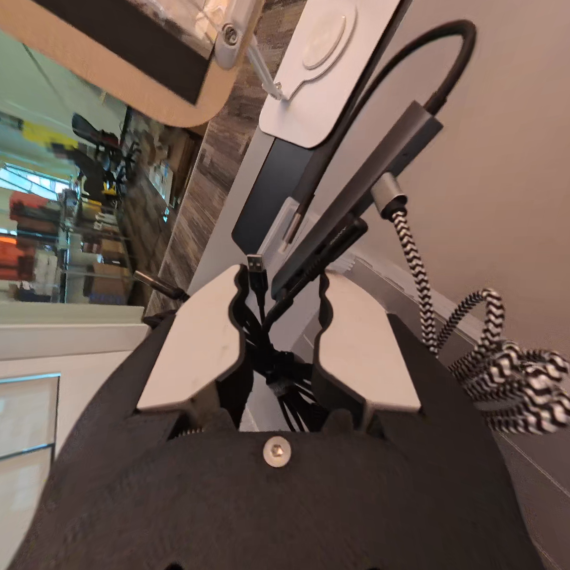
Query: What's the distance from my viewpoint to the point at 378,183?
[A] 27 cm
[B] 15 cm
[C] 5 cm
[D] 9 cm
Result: [D] 9 cm
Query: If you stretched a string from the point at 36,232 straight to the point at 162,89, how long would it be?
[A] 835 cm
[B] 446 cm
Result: [B] 446 cm
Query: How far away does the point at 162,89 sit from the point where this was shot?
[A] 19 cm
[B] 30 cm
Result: [A] 19 cm
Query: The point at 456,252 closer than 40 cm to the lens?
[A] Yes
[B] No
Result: [A] Yes
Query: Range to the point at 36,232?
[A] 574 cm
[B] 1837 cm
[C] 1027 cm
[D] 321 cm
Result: [D] 321 cm
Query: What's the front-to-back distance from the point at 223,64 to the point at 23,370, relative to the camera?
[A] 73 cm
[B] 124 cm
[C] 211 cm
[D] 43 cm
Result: [C] 211 cm
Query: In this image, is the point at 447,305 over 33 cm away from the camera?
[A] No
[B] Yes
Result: [A] No
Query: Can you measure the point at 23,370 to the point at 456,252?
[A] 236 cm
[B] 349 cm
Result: [B] 349 cm
